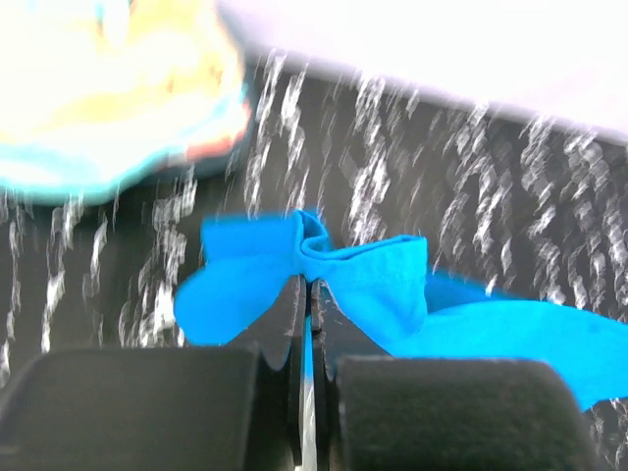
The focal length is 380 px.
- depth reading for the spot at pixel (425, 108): 27.0 inches
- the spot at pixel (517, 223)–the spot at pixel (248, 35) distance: 21.2 inches
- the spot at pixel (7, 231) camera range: 18.0 inches
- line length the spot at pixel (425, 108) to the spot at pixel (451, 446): 28.6 inches
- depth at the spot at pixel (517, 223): 26.1 inches
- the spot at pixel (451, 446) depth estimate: 1.1 inches
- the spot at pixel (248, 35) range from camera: 22.4 inches
